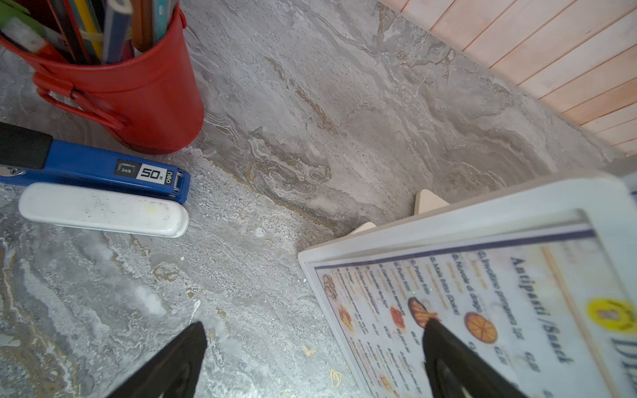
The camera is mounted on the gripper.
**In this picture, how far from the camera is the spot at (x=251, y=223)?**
24.0 centimetres

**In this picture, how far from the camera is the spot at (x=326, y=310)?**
23.3 centimetres

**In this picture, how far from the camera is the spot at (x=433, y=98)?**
34.9 centimetres

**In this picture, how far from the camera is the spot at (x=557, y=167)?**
41.3 centimetres

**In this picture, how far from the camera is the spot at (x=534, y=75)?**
42.4 centimetres

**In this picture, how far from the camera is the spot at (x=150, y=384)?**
6.4 centimetres

